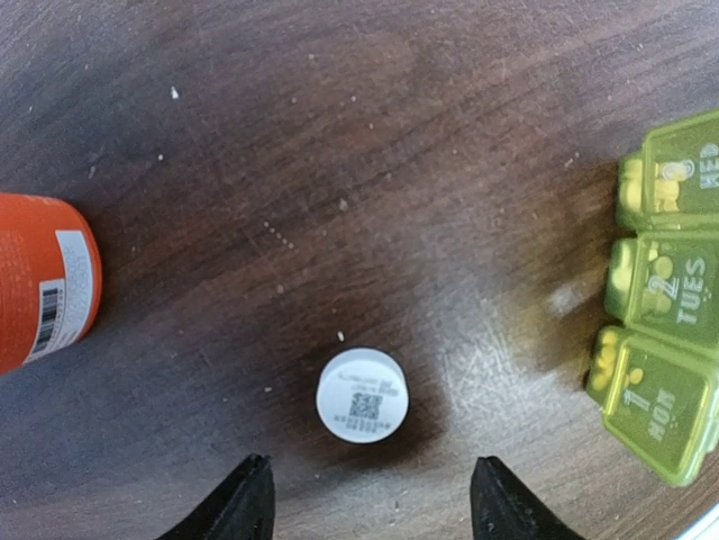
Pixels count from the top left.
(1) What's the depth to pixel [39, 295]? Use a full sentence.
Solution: The camera is separated from pixel [39, 295] by 74mm.
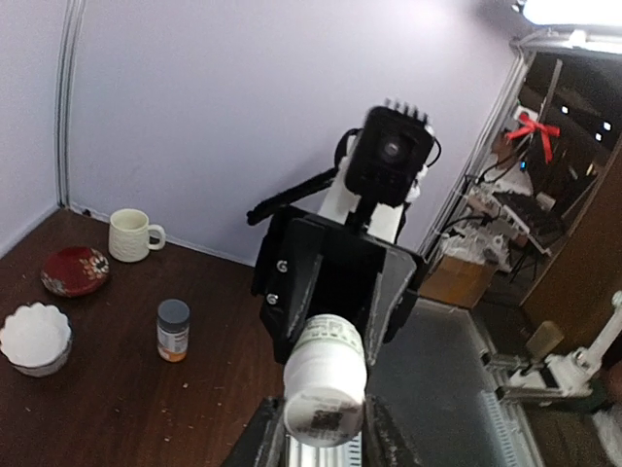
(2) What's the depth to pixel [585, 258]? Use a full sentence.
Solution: The camera is separated from pixel [585, 258] by 2152mm.
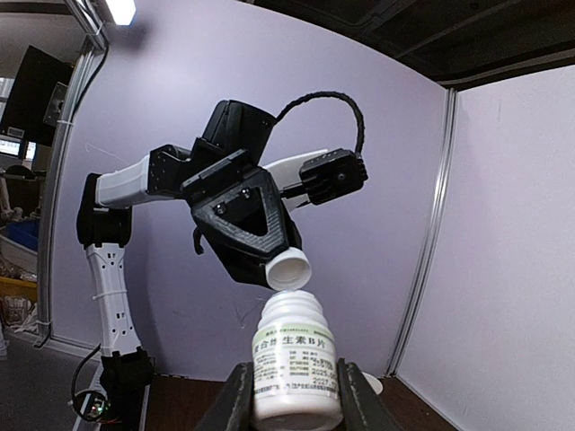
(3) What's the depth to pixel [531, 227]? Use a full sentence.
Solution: The camera is separated from pixel [531, 227] by 560mm.
